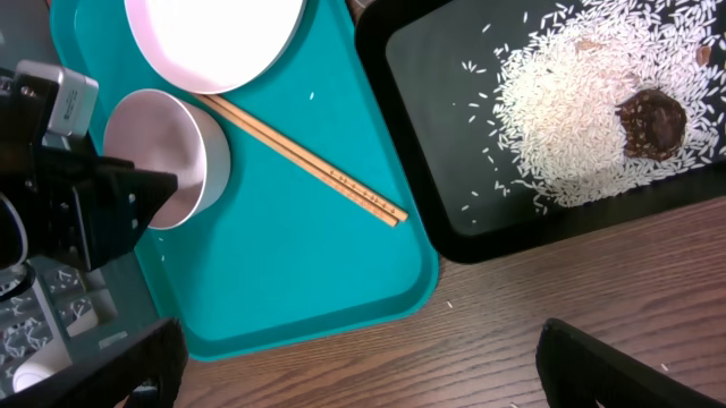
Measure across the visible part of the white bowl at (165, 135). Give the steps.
Real size ~ 11.6 cm
Opposite edges: (131, 93), (205, 209)
Size in pixels = sqrt((205 - 131)**2 + (209 - 93)**2) = 138 px
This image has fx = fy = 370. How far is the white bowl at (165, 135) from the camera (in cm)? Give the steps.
Distance = focal length * real size / size in pixels = 370 * 11.6 / 138 = 31.1 cm
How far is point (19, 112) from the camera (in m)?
0.22
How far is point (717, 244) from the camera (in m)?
0.23
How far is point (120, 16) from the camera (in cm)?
36.5
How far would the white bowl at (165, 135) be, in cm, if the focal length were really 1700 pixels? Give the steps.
Distance = focal length * real size / size in pixels = 1700 * 11.6 / 138 = 142.9 cm
